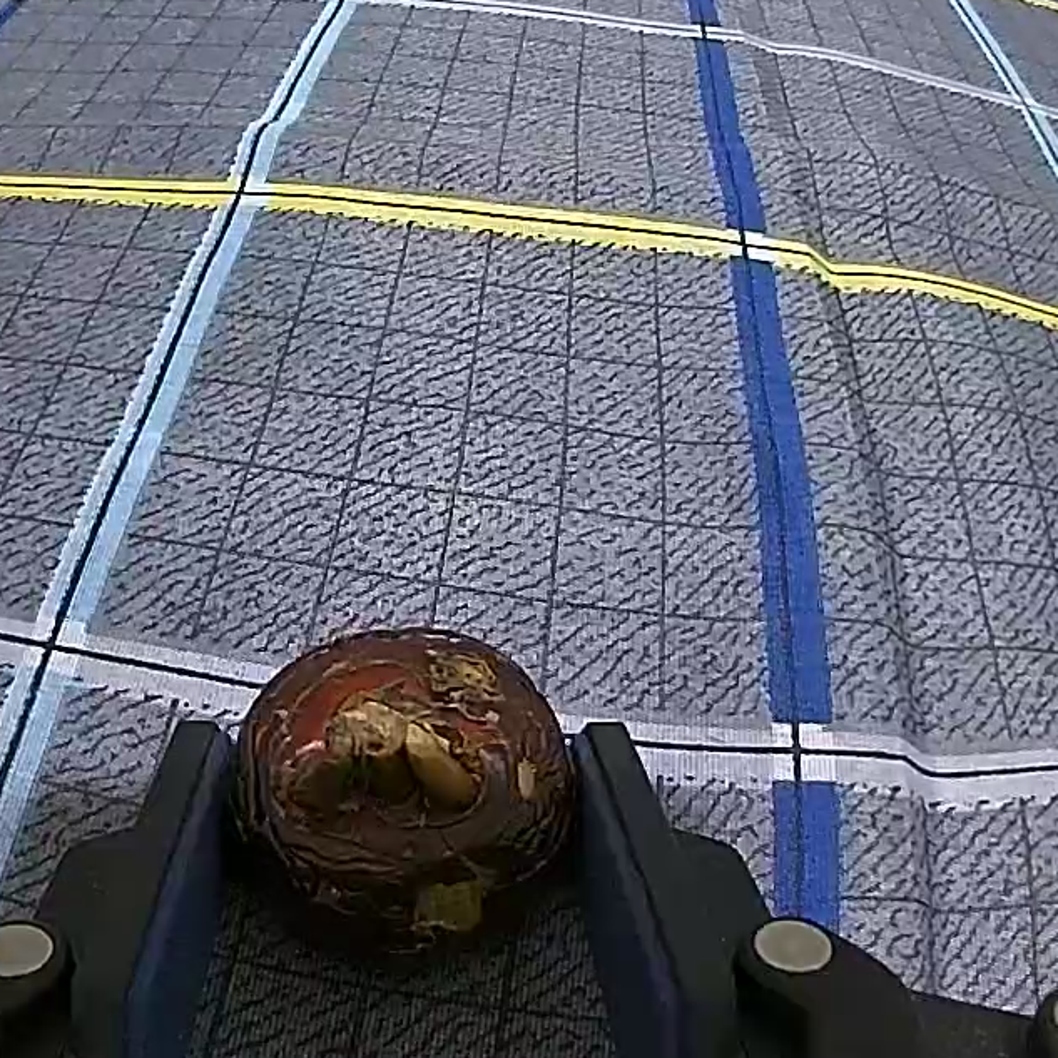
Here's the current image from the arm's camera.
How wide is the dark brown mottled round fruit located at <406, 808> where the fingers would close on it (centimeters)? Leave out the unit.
3.6

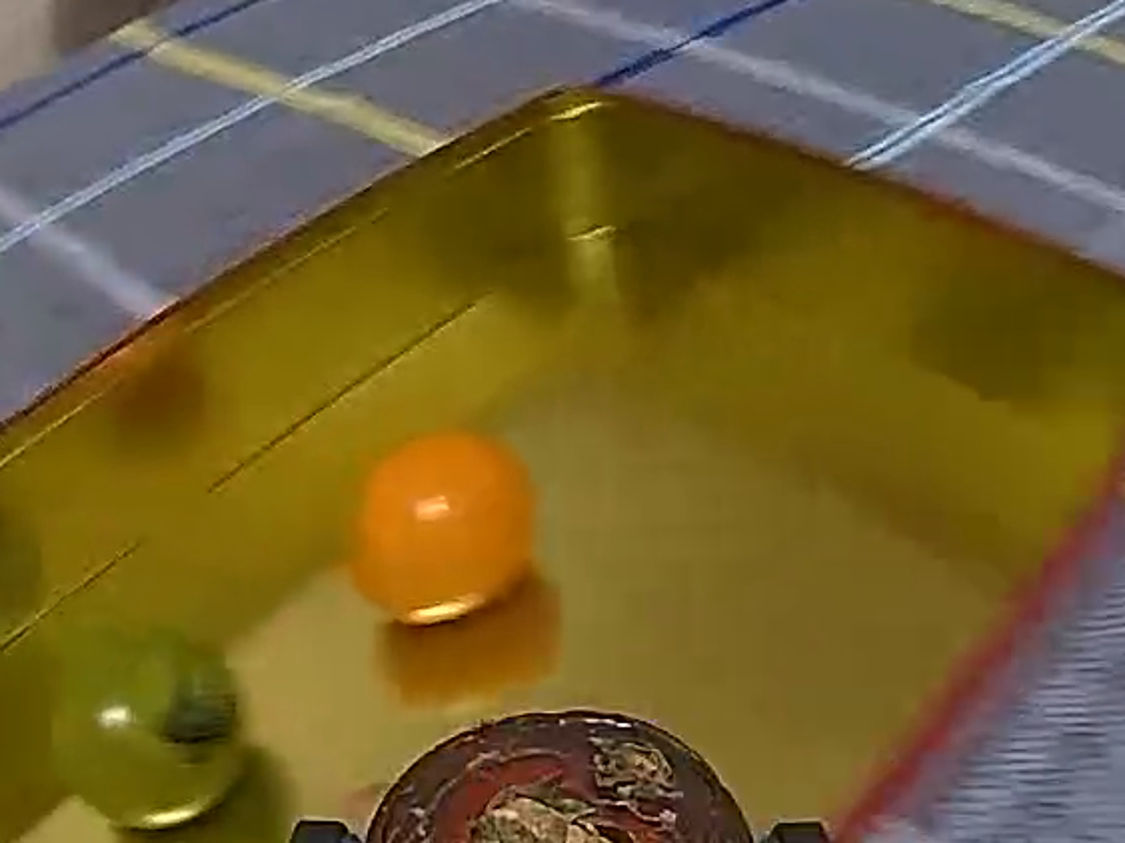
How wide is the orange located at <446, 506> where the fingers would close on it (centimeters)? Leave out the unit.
3.4

